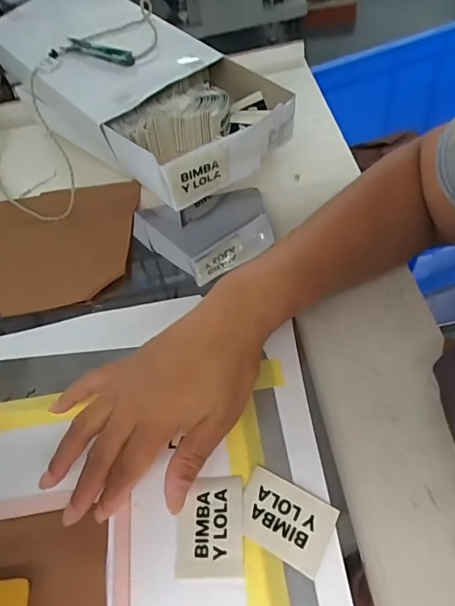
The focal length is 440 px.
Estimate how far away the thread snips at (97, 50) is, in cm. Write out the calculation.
Edges: (70, 44), (135, 60)
Real size ≈ 7.4 cm
Apparent size = √((135 - 70)² + (60 - 44)²) = 67 px
Depth = focal length · real size / apparent size = 440 · 7.4 / 67 = 48.6 cm
